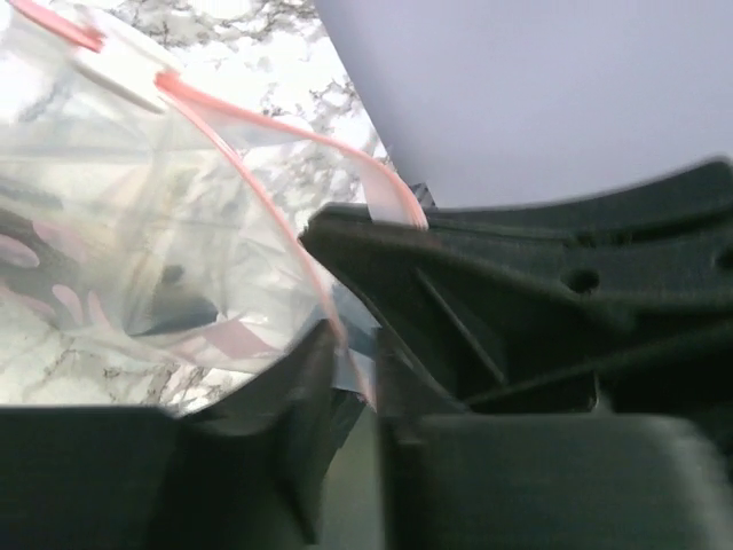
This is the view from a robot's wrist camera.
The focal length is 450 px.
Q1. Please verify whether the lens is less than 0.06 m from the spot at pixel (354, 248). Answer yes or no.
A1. no

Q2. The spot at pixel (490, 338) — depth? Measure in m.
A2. Estimated at 0.144 m.

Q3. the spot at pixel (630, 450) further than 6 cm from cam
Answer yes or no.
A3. no

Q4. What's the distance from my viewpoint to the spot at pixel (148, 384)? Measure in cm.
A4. Maybe 38.9 cm.

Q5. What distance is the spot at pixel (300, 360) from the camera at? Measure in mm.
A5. 107 mm, roughly.

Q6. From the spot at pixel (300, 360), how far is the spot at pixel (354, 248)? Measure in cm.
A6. Estimated: 4.3 cm.

